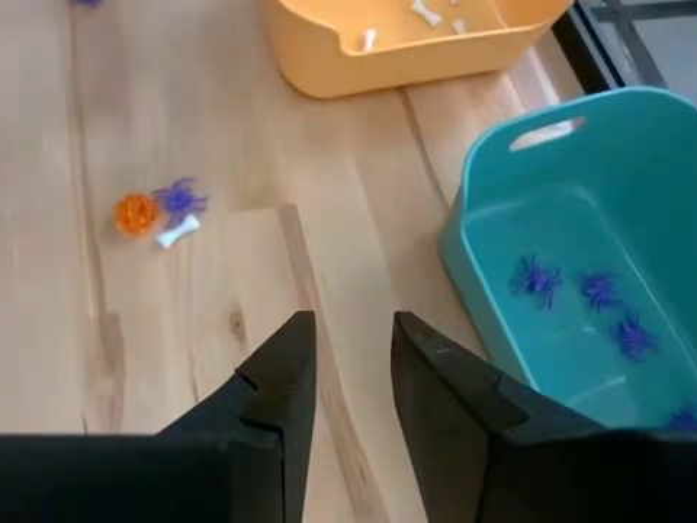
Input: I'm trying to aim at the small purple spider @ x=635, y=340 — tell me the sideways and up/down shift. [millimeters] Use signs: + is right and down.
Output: 175, 85
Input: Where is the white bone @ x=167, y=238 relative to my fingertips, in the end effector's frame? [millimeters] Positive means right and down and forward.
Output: -95, 29, 159
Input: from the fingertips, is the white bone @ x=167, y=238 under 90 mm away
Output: No
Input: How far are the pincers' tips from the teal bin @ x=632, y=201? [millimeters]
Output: 258
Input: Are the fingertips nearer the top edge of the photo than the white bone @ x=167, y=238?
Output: No
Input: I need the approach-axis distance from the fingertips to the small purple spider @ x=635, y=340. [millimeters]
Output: 142
